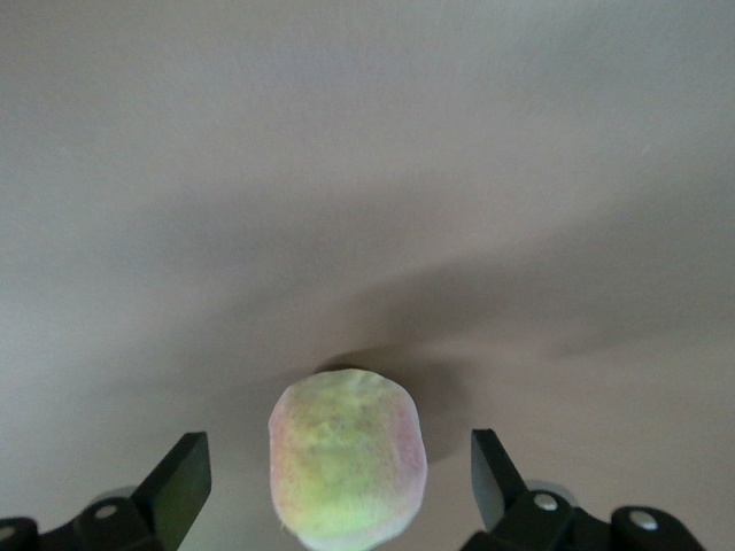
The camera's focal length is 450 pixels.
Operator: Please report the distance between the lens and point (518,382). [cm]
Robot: Close to 21.5 cm.
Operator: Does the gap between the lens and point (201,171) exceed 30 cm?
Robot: no
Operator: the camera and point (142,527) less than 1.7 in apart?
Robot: no
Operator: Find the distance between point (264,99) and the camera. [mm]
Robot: The camera is 175 mm from point (264,99).
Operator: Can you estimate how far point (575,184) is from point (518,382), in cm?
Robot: That's roughly 9.7 cm.
